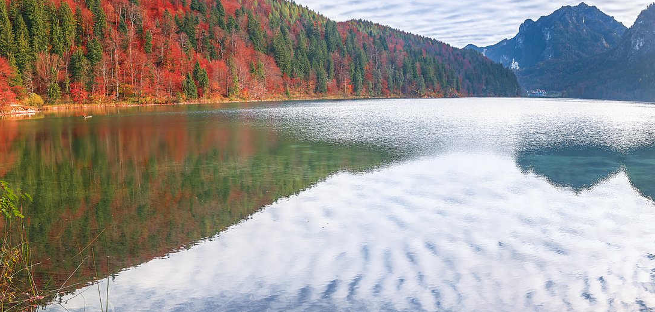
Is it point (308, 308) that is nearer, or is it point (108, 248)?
point (308, 308)

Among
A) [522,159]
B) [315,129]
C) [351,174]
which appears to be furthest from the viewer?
[315,129]

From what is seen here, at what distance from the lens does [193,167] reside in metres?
37.4

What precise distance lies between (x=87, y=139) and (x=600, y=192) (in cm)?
3992

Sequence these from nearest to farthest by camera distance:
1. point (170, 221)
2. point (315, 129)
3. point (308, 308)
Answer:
point (308, 308) → point (170, 221) → point (315, 129)

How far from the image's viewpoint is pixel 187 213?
25.0 meters

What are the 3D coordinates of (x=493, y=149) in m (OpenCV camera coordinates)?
(13.43, -0.58, 47.44)

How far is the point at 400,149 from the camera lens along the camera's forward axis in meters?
47.0

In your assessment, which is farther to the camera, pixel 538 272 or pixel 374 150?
pixel 374 150

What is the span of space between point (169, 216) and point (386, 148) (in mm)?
25718

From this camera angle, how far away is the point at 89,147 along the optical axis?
46.7 meters

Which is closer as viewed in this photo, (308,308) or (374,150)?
(308,308)

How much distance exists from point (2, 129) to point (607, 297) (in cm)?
6071

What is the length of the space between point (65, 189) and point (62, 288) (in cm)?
1601

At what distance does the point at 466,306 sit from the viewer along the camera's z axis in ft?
45.4

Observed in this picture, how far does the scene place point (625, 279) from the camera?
15.0 meters

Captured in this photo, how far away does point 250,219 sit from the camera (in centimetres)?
2392

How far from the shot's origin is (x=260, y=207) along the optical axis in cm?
2628

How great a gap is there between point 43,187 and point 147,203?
629cm

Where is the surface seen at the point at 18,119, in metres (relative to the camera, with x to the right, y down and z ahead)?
(-35.23, -3.91, 79.38)

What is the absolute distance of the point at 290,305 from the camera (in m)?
14.4

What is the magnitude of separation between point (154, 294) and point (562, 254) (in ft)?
38.0

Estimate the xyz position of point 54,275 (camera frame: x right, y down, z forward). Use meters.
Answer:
(-6.78, 3.12, 16.73)
